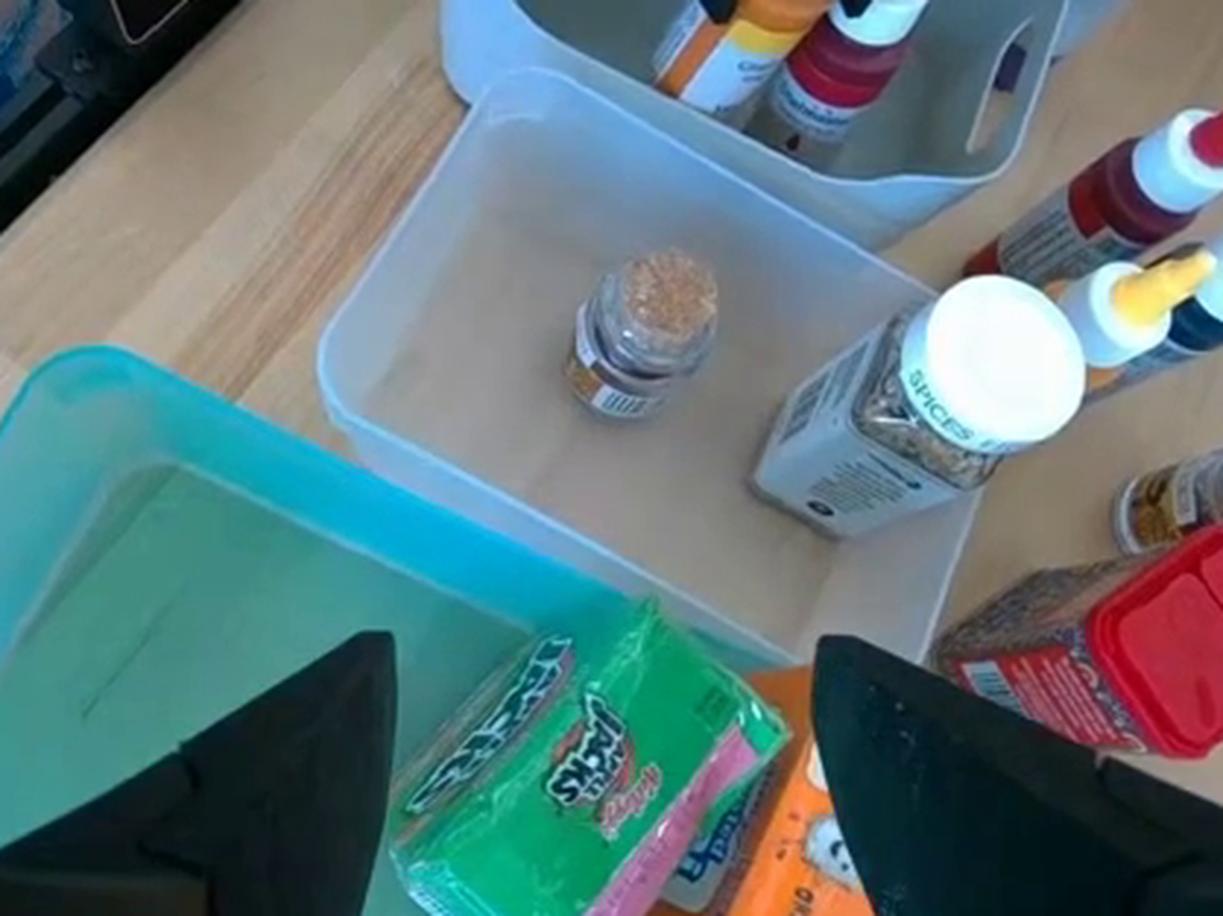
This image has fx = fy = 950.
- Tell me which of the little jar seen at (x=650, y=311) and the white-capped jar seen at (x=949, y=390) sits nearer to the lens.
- Between the little jar seen at (x=650, y=311) and the white-capped jar seen at (x=949, y=390), the one closer to the camera is the white-capped jar.
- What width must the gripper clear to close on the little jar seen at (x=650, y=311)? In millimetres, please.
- The width of the little jar seen at (x=650, y=311) is 38 millimetres.
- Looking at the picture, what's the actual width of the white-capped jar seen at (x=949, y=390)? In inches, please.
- The physical width of the white-capped jar seen at (x=949, y=390) comes out to 2.0 inches.
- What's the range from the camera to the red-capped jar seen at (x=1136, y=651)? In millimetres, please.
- In camera coordinates, the red-capped jar seen at (x=1136, y=651) has a depth of 257 millimetres.
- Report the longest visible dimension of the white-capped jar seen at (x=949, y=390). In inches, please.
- The maximum extent of the white-capped jar seen at (x=949, y=390) is roughly 4.2 inches.
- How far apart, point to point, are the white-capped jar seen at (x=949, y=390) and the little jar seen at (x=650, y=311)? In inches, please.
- The direct distance between the white-capped jar seen at (x=949, y=390) and the little jar seen at (x=650, y=311) works out to 3.4 inches.
